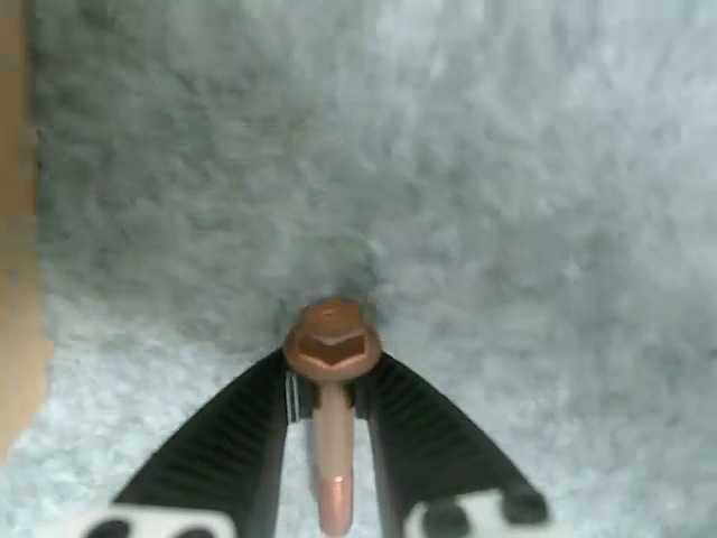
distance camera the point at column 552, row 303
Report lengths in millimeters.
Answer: 126 millimeters
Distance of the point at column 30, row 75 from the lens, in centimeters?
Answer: 10.0 centimeters
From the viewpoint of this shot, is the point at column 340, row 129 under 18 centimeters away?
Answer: yes
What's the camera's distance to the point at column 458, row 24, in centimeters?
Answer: 9.9 centimeters
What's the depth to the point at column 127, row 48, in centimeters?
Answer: 9.9 centimeters
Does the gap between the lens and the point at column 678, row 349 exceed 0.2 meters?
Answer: no
